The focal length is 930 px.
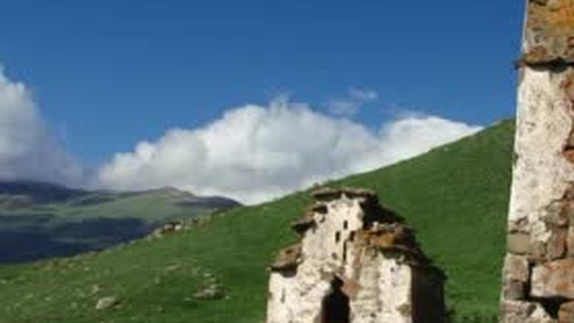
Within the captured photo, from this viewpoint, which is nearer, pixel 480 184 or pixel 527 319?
pixel 527 319

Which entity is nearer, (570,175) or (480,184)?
(570,175)

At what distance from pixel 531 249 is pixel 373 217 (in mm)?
9431

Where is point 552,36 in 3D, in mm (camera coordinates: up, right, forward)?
(1857, 3921, 13441)

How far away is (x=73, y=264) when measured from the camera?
158 feet

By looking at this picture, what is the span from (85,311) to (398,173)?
2460 cm

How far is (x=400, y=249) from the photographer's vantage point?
21.4 meters

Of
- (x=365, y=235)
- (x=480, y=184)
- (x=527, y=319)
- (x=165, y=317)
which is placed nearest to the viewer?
(x=527, y=319)

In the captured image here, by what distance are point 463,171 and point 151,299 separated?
22.6 metres

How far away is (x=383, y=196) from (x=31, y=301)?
19184mm

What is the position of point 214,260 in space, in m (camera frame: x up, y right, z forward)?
(-4.21, -3.04, 39.76)

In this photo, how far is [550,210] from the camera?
13222mm

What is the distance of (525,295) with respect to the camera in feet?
43.2

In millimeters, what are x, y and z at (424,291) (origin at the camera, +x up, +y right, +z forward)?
(-3073, 3267, 21701)

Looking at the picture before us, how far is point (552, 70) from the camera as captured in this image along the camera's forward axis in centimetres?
1346

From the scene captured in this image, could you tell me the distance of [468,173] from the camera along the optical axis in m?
50.2

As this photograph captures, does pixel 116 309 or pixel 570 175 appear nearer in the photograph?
pixel 570 175

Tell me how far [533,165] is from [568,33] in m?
2.01

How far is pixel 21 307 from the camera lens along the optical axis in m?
37.3

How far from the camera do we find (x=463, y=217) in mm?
43642

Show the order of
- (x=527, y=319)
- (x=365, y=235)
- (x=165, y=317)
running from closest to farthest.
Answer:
1. (x=527, y=319)
2. (x=365, y=235)
3. (x=165, y=317)

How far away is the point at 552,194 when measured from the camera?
43.5ft

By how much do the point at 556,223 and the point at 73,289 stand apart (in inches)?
1132
